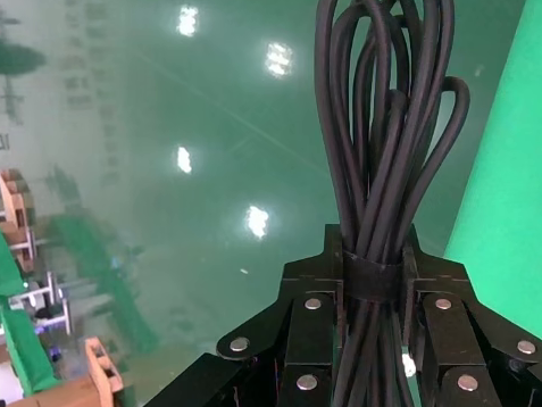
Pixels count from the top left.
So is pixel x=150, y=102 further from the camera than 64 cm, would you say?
yes
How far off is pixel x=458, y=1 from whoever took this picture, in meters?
0.367 m
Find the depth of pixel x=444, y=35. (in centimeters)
13.0 cm
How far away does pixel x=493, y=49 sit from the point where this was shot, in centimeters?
35.3 cm
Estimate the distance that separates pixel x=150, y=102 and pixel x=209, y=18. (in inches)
10.1 in
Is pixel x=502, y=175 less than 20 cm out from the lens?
no
